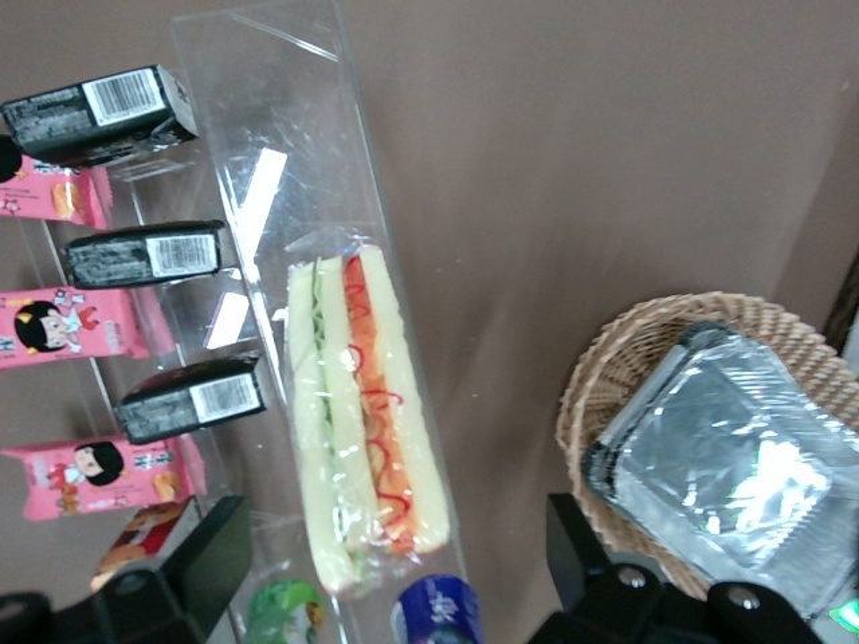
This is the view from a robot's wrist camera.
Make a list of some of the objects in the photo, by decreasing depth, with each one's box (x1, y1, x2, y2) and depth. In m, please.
- wicker basket: [557, 292, 859, 598], 0.439 m
- clear plastic package: [583, 323, 859, 617], 0.419 m
- brown snack box: [90, 498, 200, 592], 0.351 m
- pink snack package: [0, 436, 201, 521], 0.345 m
- pink snack package: [0, 287, 149, 370], 0.325 m
- green snack package: [244, 580, 323, 644], 0.321 m
- pink snack package: [0, 156, 111, 229], 0.315 m
- black snack package: [114, 353, 266, 444], 0.272 m
- blue can: [392, 576, 485, 644], 0.269 m
- black snack package: [64, 220, 224, 288], 0.256 m
- clear plastic tray: [24, 0, 466, 644], 0.251 m
- clear plastic package: [173, 1, 463, 624], 0.245 m
- black snack package: [0, 66, 196, 168], 0.243 m
- wrapped sandwich: [287, 246, 450, 594], 0.187 m

